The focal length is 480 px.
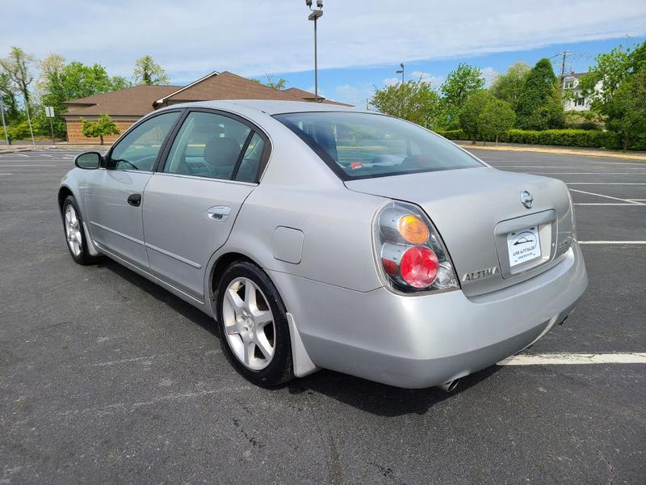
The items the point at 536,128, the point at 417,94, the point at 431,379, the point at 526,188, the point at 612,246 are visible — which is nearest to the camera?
the point at 431,379

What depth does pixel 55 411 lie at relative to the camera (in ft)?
7.92

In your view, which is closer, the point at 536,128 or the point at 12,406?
the point at 12,406

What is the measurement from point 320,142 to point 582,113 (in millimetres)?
52869

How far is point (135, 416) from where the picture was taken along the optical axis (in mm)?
2373

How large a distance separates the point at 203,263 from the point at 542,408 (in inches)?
79.3

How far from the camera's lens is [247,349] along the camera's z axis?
2.64 meters

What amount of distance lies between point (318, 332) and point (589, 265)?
3.94 metres

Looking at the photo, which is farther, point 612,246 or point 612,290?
point 612,246

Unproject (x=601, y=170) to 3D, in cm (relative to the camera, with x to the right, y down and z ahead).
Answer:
(1044, -271, 1784)

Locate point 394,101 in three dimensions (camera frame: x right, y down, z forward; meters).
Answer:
(6.36, -12.53, 42.28)

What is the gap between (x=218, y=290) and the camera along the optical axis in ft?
9.07

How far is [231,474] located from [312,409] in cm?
57

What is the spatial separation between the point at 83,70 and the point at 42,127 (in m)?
15.0

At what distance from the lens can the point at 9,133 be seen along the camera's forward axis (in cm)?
5153

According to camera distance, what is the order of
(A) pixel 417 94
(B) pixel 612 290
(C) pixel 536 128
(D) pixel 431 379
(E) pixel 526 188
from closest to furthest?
1. (D) pixel 431 379
2. (E) pixel 526 188
3. (B) pixel 612 290
4. (A) pixel 417 94
5. (C) pixel 536 128

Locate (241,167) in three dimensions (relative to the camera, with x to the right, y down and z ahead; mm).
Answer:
(-469, -432, 2746)

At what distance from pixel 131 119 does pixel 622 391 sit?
1944 inches

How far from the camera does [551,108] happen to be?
164ft

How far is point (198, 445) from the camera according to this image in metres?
2.16

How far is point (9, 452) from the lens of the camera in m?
2.11

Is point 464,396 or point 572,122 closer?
point 464,396

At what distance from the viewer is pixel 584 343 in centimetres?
316
